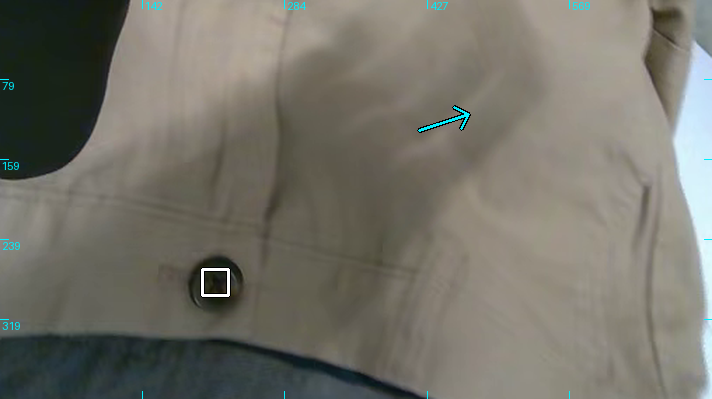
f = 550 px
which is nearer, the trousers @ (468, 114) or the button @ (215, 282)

button

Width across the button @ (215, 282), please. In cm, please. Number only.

1.7

